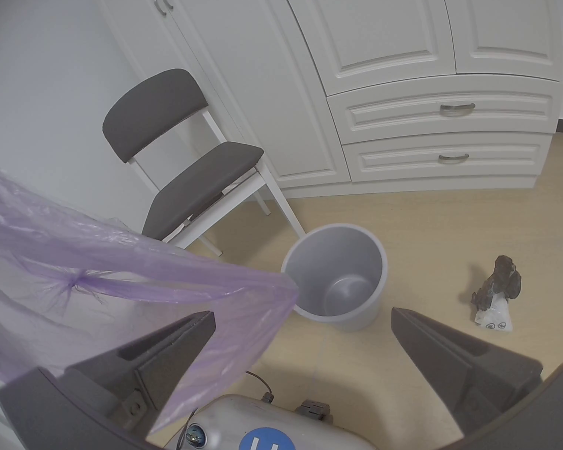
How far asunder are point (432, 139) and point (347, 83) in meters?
0.332

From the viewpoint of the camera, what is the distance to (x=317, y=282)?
0.540 metres

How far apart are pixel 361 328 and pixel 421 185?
58.1 cm

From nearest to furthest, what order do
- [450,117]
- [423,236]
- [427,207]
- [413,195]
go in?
1. [450,117]
2. [423,236]
3. [427,207]
4. [413,195]

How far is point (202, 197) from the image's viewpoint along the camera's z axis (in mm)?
424

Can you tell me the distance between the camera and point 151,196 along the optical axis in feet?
3.311

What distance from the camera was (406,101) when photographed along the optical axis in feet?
1.416

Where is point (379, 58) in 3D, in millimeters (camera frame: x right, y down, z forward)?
(258, -457, 374)

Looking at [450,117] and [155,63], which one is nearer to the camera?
[450,117]

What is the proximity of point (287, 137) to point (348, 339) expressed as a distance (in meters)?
0.721

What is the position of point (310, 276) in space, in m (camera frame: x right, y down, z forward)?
(0.079, 0.140, 0.513)

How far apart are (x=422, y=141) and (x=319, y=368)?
764 millimetres

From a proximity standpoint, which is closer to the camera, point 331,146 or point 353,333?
point 353,333

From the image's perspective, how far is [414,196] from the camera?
0.657 metres

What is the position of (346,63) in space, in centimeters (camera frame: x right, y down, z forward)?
(17.7, -46.1, 42.3)

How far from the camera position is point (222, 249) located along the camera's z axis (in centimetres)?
98.8

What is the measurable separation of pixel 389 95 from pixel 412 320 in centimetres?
61.6

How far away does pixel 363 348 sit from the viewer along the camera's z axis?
43.3 cm

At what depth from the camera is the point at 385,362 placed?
0.384 meters

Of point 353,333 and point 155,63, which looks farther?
point 155,63

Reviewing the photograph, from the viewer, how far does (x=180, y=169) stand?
115.6 cm

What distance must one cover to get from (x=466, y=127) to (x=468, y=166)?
0.163m

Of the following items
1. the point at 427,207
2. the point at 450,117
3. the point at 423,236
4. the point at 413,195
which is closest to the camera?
the point at 450,117
